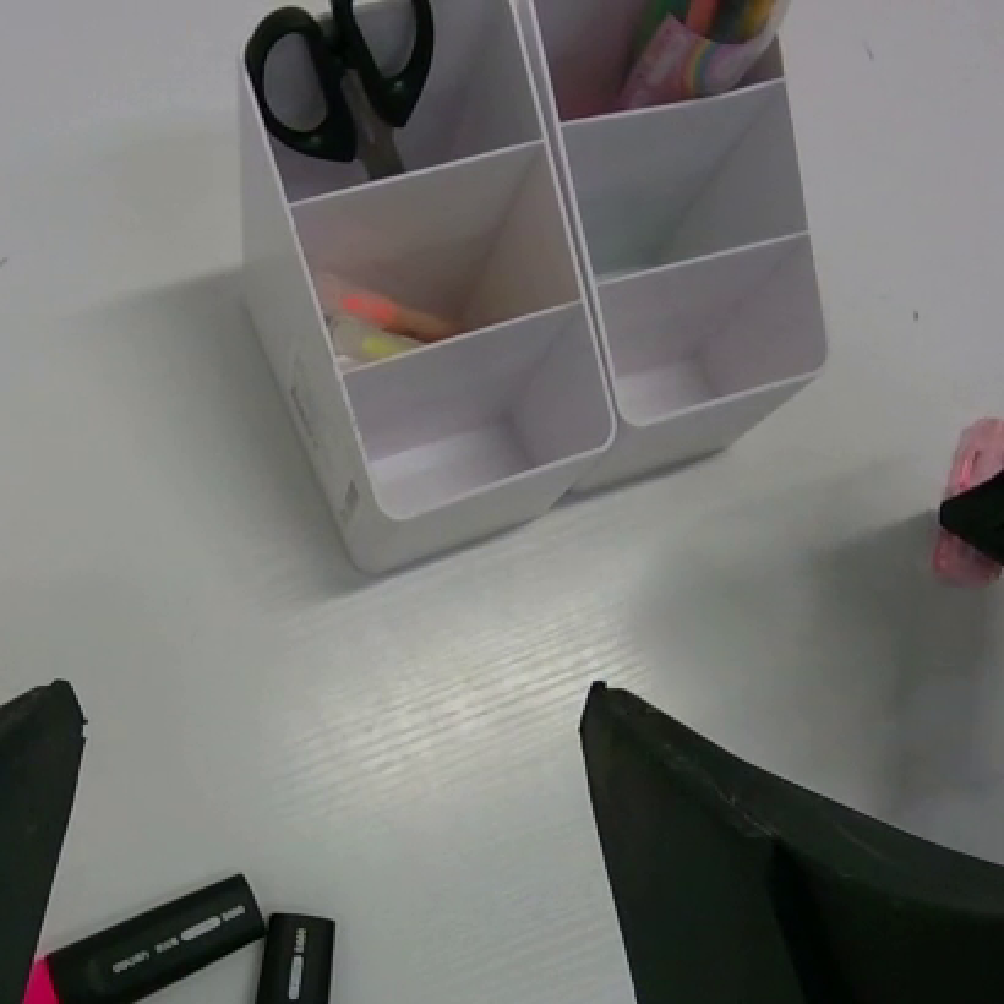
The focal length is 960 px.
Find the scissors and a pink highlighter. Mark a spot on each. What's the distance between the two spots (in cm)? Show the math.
Scissors: pixel (344, 74), depth ≈ 30.8 cm
Pink highlighter: pixel (131, 963), depth ≈ 32.7 cm
Gap across the image ≈ 30.4 cm
Depth gap = 32.7 - 30.8 = 1.9 cm
Distance = √(gap across the image² + depth gap²) = √(30.4² + 1.9²) = 30.5 cm
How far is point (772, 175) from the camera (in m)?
0.363
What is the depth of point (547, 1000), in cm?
35.5
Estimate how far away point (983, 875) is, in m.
0.075
